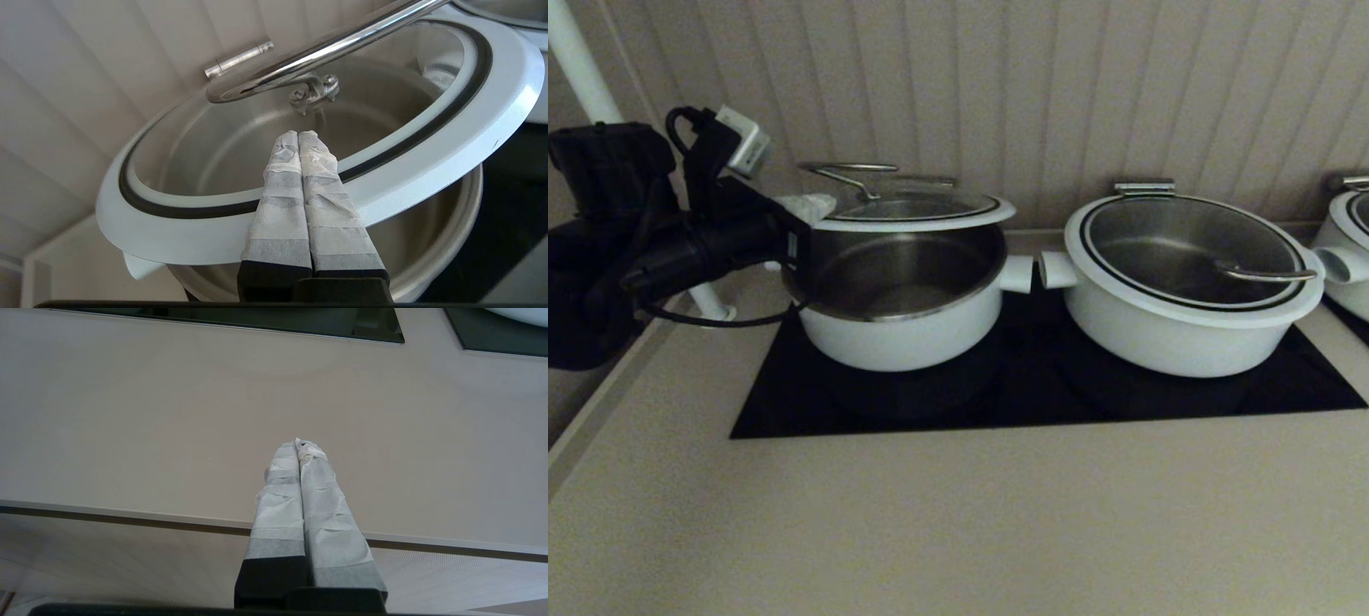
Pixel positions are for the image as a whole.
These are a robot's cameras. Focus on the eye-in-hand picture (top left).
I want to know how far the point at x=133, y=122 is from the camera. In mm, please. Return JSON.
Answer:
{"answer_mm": 401}
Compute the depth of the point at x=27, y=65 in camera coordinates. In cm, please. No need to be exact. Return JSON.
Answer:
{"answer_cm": 29}
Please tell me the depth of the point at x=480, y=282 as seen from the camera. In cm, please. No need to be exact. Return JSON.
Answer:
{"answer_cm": 28}
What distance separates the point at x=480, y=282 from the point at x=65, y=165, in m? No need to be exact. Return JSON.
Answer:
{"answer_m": 0.52}
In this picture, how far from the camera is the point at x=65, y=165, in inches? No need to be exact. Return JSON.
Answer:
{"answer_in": 15}
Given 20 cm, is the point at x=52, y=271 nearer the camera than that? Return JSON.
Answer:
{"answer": false}
